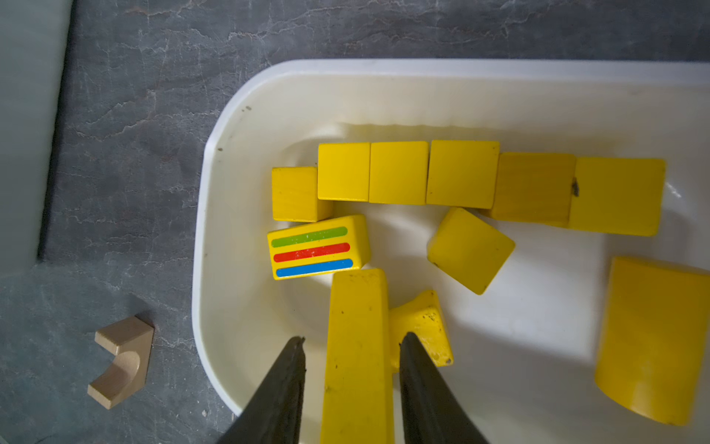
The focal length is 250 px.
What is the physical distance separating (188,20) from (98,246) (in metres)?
0.22

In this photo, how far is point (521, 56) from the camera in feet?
0.46

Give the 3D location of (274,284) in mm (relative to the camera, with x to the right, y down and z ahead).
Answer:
(-55, 47, 182)

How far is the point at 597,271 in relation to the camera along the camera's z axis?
0.13 m

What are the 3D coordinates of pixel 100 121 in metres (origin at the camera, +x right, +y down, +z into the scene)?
(-0.242, -0.084, 0.241)

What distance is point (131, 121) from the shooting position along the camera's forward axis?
0.754 feet

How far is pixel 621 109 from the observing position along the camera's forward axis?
9.2 cm

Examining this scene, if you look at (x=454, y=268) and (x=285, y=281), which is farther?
(x=285, y=281)

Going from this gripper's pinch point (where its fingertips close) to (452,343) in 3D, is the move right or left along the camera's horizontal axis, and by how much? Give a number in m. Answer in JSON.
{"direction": "right", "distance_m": 0.063}

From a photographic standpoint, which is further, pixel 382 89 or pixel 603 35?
pixel 603 35

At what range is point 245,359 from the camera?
0.449 ft

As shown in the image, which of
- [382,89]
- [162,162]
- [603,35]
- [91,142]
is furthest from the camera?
[91,142]

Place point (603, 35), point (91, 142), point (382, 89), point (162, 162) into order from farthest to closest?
1. point (91, 142)
2. point (162, 162)
3. point (603, 35)
4. point (382, 89)

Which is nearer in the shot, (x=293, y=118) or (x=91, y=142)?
(x=293, y=118)

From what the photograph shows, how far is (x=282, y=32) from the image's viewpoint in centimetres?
18.2

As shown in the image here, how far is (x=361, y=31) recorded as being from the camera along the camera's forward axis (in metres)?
0.17

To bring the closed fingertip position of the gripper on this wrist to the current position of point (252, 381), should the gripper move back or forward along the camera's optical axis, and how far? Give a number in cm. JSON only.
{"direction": "forward", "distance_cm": 3.9}

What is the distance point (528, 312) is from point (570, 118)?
0.10m

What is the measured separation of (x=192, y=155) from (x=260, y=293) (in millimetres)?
128

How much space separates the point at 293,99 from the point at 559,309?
0.18 metres

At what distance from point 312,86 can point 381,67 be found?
0.04 m

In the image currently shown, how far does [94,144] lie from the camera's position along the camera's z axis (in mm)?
245

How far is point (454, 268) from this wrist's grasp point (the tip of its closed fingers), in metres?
0.07

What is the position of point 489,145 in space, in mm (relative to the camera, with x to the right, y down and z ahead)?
(68, -31, 119)

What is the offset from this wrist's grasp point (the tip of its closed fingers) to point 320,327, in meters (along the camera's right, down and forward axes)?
(-0.021, 0.022, 0.078)

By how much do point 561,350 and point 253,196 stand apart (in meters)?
0.20

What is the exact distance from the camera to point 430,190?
0.418 feet
